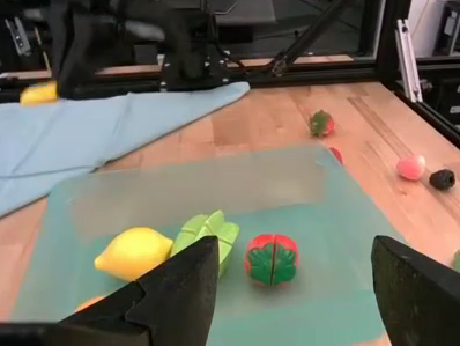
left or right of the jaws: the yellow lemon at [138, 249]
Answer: left
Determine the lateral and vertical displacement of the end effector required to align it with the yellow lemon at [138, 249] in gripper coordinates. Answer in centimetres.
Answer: left by 11.1 cm, then down by 9.2 cm
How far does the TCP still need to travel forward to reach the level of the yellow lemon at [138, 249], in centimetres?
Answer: 16.7 cm
